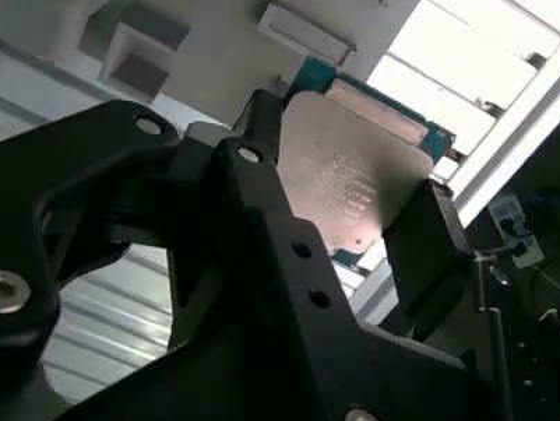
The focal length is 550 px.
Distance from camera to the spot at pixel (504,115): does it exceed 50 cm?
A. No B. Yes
A.
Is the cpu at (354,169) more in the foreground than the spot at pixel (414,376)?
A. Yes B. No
B.
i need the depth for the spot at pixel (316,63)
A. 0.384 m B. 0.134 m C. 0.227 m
B.
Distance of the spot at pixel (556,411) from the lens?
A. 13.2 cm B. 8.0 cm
B.
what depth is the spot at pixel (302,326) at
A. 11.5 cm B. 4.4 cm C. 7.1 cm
C.
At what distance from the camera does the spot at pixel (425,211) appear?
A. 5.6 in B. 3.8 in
A.
